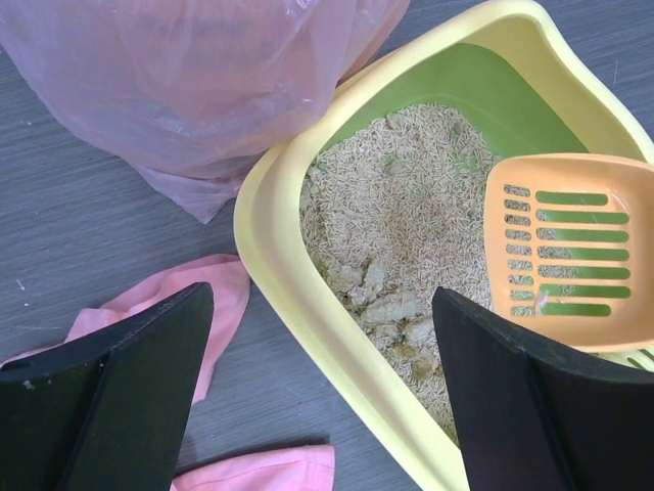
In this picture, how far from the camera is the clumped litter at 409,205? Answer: 37.2 cm
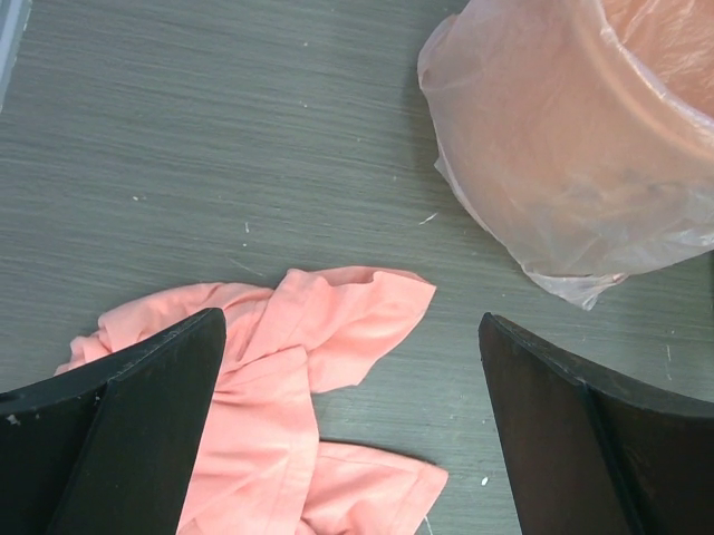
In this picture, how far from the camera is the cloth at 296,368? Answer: 37.6 cm
